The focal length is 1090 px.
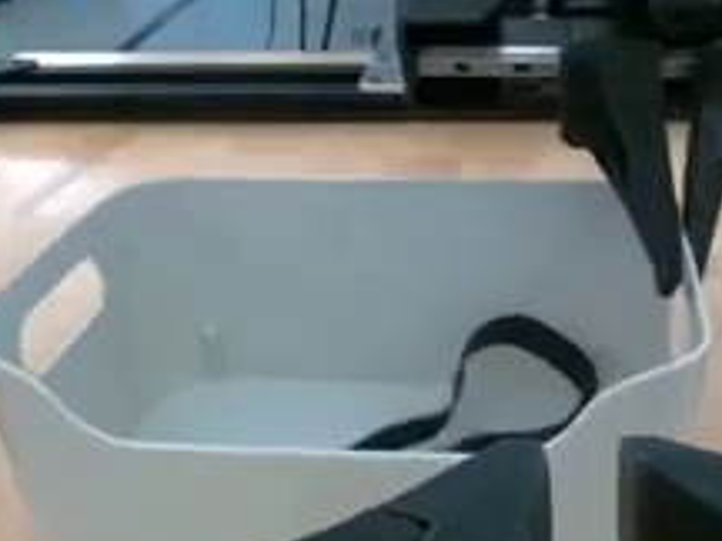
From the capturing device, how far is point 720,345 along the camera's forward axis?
1.387 ft

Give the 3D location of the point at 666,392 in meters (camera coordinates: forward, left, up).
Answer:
(0.259, -0.075, -0.030)

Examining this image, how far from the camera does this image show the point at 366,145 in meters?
0.660

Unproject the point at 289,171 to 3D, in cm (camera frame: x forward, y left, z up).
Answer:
(62.4, 3.9, 5.6)

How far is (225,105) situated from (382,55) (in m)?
0.121

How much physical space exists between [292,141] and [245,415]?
0.310m

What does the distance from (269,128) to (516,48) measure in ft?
1.115

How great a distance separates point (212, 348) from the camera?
0.406m

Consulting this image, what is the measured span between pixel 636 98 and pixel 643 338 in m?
0.091

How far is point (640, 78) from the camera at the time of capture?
33.3cm

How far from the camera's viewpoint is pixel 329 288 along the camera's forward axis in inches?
15.54

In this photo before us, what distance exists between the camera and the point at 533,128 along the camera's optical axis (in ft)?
2.235

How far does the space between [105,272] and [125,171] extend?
28.7 centimetres

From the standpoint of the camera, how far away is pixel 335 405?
39.4 centimetres

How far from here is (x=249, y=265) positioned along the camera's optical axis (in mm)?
395

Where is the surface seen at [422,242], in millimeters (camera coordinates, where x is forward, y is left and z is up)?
(382, -23, 10)

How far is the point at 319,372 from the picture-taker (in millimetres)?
408
